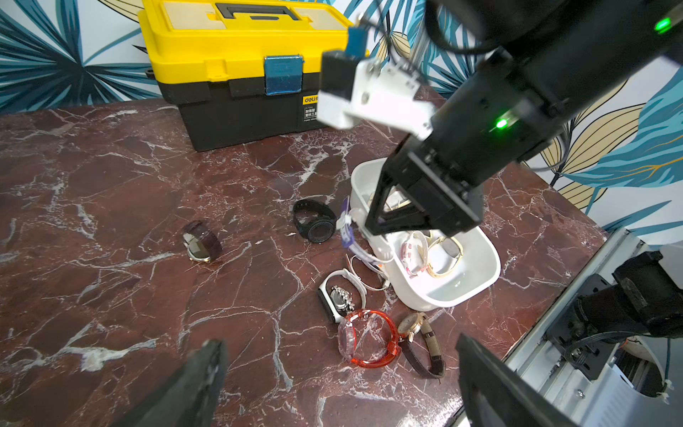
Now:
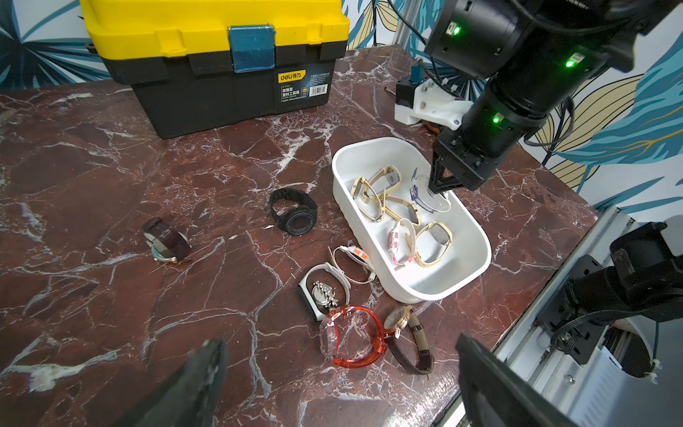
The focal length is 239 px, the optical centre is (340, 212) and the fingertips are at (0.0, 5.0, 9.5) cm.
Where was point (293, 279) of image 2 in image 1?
[313, 283]
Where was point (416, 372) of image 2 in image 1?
[429, 376]
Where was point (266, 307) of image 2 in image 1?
[289, 308]
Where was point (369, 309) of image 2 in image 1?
[384, 314]
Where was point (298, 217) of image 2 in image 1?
[319, 226]
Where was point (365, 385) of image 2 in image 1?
[380, 385]
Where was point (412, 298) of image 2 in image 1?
[425, 305]
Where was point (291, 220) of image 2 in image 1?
[312, 228]
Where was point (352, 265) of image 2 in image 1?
[368, 272]
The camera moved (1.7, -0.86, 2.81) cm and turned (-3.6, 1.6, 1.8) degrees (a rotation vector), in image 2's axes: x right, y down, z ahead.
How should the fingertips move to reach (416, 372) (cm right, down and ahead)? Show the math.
In image 1: (429, 376)
Lens distortion: small
With the camera's turn undone = (429, 376) rotated by (3.6, -1.6, -1.8) degrees = (423, 351)
Disparity in y = 351 − 372 = -21 px
Pixels from centre = 351 − 212 = 139 px
Depth = (focal length × move down − pixels from centre × move ahead) ÷ disparity = (239 × (-0.86) − 139 × 2.81) ÷ (-21) = (-205.54 − 390.59) ÷ (-21) = -596.13 ÷ (-21) = 28.4 cm
Right of the camera ≈ 9.0 cm
Down from the camera ≈ 17.8 cm
Offset = (right, down, depth) − fingertips = (9.0, 17.8, 28.4) − (0.0, 5.0, 9.5) = (9.0, 12.8, 18.9) cm
If I closed now, would that point be between the fingertips? no
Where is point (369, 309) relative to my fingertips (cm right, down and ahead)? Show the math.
In image 1: (384, 314)
Lens distortion: small
With the camera's turn undone = (384, 314) rotated by (3.6, -1.6, -1.8) degrees = (379, 295)
Disparity in y = 295 − 309 = -14 px
Pixels from centre = 295 − 212 = 83 px
Depth = (focal length × move down − pixels from centre × move ahead) ÷ disparity = (239 × (-0.86) − 83 × 2.81) ÷ (-14) = (-205.54 − 233.23) ÷ (-14) = -438.77 ÷ (-14) = 31.3 cm
Right of the camera ≈ 3.7 cm
Down from the camera ≈ 12.0 cm
Offset = (right, down, depth) − fingertips = (3.7, 12.0, 31.3) − (0.0, 5.0, 9.5) = (3.7, 7.0, 21.8) cm
If I closed now, would that point be between the fingertips? no
